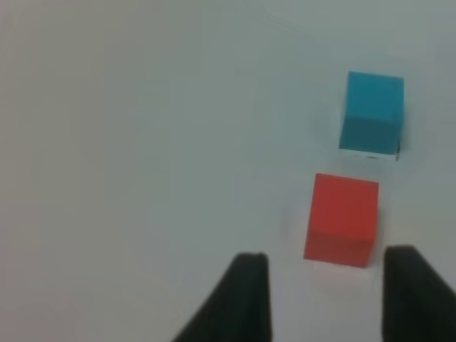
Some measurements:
**Question:** Which of the blue cube at (373, 113) or the red cube at (342, 218) sits with a smaller gap to the image's lower border?
**Answer:** The red cube.

**Question:** To push the blue cube at (373, 113) aside, should the gripper travel along the right or left part of the frame?
**Answer:** Right.

